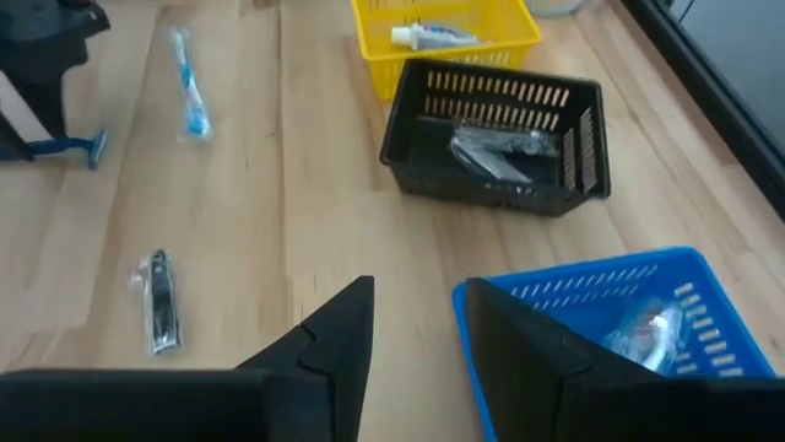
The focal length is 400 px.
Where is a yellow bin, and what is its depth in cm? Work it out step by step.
Location: (497, 19)
Endpoints: (361, 50), (529, 50)
Apparent size = 529 − 361 = 168 px
Real size ≈ 16.3 cm
Depth = focal length × real size ÷ apparent size = 400 × 16.3 ÷ 168 = 38.8 cm
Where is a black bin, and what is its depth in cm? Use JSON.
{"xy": [448, 91], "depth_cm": 33.6}
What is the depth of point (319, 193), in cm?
32.3
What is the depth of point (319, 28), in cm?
42.4
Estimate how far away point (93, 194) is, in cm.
32.2
